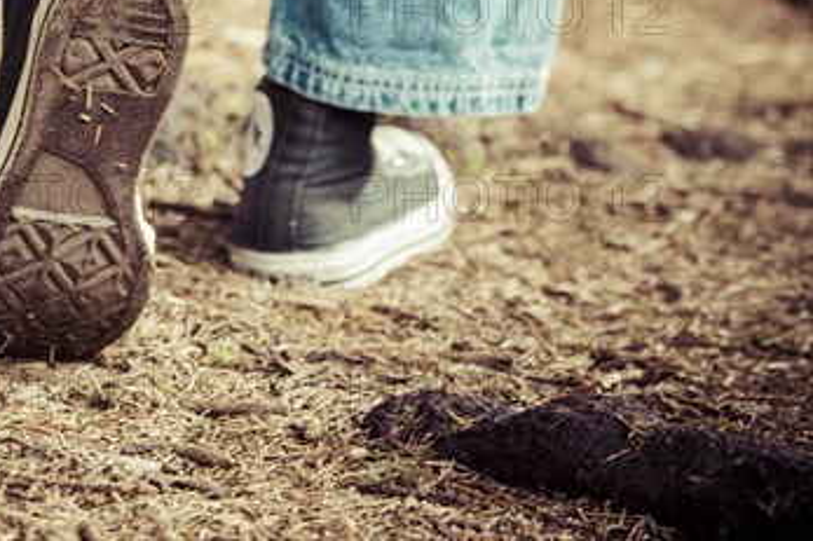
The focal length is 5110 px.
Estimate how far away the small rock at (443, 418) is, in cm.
280.0
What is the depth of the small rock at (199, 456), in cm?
276.9
